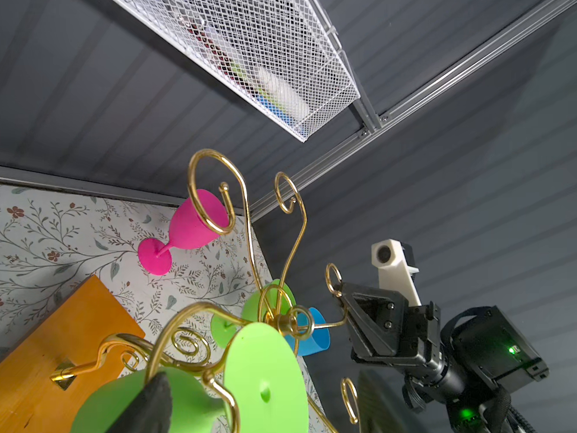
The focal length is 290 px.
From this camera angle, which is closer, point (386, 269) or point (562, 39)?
point (386, 269)

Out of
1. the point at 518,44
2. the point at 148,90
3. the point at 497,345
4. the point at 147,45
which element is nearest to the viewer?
the point at 497,345

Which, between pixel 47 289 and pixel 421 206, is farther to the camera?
pixel 421 206

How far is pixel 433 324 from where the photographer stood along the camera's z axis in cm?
31.4

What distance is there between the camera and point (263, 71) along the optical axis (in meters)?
0.37

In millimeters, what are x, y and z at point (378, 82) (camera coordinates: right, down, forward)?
(198, -279, 673)

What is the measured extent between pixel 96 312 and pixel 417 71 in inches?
31.01

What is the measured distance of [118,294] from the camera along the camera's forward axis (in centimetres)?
45.3

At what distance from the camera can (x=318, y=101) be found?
0.40 meters

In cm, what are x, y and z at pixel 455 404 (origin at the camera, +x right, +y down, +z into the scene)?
(19.5, 20.7, 35.7)

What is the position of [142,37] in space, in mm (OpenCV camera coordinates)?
(-185, -211, 353)

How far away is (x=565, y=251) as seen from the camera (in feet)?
2.13

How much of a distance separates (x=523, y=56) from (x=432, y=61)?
0.667 ft

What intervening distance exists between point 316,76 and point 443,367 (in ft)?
1.19

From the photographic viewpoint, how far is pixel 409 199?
78.9cm

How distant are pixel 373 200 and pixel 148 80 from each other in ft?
2.05

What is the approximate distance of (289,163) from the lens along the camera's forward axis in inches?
32.86

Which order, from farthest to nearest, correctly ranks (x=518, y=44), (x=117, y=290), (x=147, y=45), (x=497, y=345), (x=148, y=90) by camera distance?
1. (x=518, y=44)
2. (x=117, y=290)
3. (x=148, y=90)
4. (x=147, y=45)
5. (x=497, y=345)

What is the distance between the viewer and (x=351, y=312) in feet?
1.01

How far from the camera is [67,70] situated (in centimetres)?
34.3

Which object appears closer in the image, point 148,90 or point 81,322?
point 81,322

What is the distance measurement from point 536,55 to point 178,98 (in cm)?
78.1

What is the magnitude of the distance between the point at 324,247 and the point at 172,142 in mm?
523
